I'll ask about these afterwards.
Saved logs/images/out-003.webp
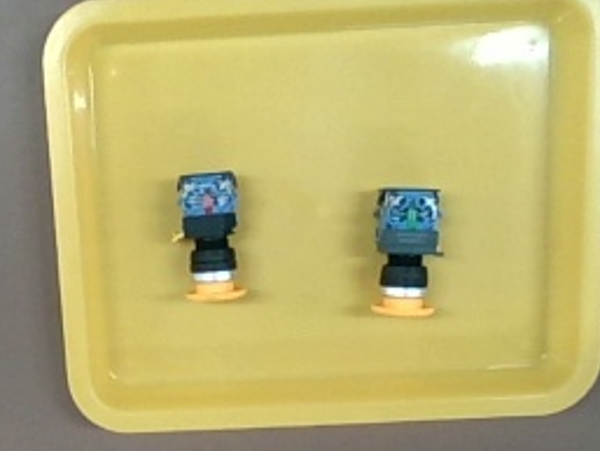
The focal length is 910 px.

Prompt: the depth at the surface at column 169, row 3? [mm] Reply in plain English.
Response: About 543 mm from the camera.

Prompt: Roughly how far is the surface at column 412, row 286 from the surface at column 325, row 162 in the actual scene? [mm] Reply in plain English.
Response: Around 94 mm, point to point.

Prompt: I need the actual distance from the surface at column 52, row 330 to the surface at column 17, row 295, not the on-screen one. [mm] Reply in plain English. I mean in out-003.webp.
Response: Looks like 32 mm.

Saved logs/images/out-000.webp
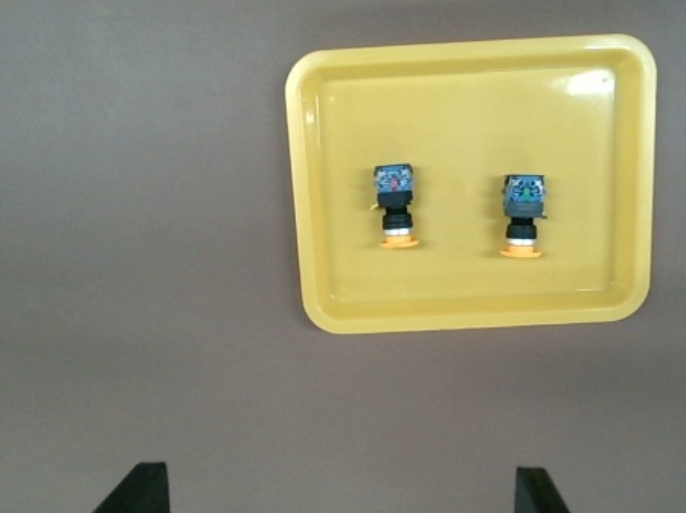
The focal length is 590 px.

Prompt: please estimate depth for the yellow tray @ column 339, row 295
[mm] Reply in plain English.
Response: Roughly 599 mm.

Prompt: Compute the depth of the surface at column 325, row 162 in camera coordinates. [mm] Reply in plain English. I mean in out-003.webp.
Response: That's 582 mm.

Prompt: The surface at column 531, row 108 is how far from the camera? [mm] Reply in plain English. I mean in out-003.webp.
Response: I'd estimate 593 mm.

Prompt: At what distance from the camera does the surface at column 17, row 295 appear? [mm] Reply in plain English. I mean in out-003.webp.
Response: That's 566 mm.

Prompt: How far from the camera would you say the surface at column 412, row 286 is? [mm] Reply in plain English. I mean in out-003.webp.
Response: Maybe 568 mm.

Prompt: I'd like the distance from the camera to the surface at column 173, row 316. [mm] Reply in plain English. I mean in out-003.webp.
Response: Roughly 581 mm.

